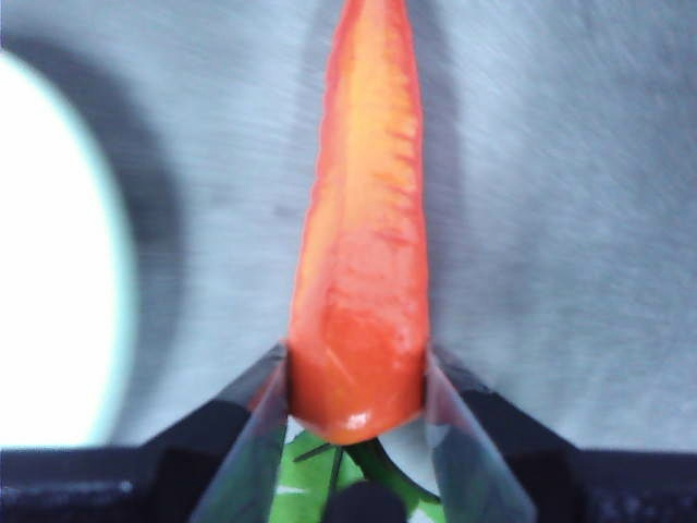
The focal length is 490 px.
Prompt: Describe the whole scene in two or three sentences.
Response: A long, tapered, shiny orange-red object that looks like a carrot or pepper lies between two gripper fingers, pointing away from the camera. The surface below is grey and slightly blurry, and part of a pale, rounded dish-like object shows at the left edge. A patch of bright green is visible at the bottom between the fingers.

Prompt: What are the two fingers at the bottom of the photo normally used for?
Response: They are used for grasping and holding objects.

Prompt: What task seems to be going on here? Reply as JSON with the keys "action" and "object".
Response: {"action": "grasping", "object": "long orange-red vegetable-like item"}

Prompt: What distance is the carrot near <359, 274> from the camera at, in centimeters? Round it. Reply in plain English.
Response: Around 12 cm.

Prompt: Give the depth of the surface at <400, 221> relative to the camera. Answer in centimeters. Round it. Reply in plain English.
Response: Roughly 13 cm.

